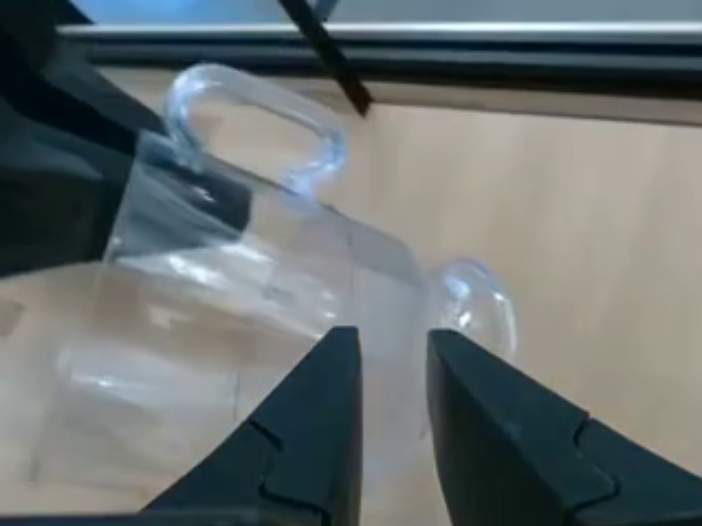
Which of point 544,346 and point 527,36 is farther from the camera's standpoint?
point 527,36

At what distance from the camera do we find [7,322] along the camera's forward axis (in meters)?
0.448

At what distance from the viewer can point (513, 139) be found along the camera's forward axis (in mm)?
273

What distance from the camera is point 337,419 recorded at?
0.076 metres

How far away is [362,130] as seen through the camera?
0.313 meters

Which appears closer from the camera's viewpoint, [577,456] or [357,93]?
[577,456]

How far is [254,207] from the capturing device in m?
0.162

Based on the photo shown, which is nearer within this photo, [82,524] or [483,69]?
[82,524]

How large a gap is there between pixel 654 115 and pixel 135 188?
0.764 feet

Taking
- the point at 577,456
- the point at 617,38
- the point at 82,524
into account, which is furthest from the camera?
the point at 617,38

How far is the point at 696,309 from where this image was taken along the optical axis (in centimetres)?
21.4

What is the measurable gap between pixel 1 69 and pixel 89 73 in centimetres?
2.0

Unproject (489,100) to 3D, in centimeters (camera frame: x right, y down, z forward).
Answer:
(6.7, -8.0, 34.9)

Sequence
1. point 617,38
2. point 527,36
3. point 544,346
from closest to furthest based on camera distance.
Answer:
point 544,346 < point 617,38 < point 527,36

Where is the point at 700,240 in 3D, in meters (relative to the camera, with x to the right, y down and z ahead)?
(0.108, -0.007, 0.222)

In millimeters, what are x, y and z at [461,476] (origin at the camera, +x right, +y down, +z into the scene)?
(14, 27, 93)

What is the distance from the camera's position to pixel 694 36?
28.8cm

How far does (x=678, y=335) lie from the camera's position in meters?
0.213

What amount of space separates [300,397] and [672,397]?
6.30 inches

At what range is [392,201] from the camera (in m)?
0.287

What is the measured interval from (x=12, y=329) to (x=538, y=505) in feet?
1.437

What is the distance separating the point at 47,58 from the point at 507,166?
0.169 metres

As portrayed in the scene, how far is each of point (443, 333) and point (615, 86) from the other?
245 mm
